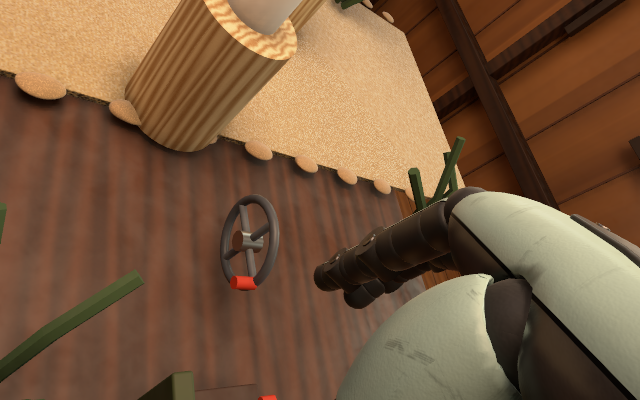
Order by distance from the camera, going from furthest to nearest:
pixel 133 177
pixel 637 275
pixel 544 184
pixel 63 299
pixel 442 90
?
pixel 442 90, pixel 544 184, pixel 133 177, pixel 63 299, pixel 637 275

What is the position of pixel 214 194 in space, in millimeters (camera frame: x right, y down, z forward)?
(-164, -9, 714)

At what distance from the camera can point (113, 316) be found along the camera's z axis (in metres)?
0.527

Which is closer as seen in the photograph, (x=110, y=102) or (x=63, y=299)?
(x=63, y=299)

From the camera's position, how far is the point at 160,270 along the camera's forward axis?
59.3cm

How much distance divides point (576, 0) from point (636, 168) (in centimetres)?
95.6

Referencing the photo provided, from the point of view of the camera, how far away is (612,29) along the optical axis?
8.020 ft

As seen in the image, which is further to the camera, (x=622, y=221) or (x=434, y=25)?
(x=434, y=25)

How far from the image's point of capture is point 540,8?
2762 mm

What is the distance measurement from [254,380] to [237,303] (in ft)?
0.346

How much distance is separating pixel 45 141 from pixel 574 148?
8.467 ft

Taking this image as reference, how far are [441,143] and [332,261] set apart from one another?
4.229 ft

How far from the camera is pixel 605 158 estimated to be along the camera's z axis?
7.758 feet

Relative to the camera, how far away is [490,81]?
2722 millimetres

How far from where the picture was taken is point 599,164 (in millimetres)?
2381

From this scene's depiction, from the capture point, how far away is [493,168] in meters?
2.811

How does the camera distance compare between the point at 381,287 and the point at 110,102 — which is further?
the point at 110,102

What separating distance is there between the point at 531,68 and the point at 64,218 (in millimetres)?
2816

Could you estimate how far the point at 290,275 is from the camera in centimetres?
74.0

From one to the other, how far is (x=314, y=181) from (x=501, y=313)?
83.0 centimetres

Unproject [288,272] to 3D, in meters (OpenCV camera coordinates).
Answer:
(-0.051, 0.117, 0.741)

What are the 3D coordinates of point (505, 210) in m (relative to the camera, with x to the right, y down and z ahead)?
(0.038, 0.002, 0.095)

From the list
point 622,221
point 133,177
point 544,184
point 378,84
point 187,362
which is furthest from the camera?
point 544,184
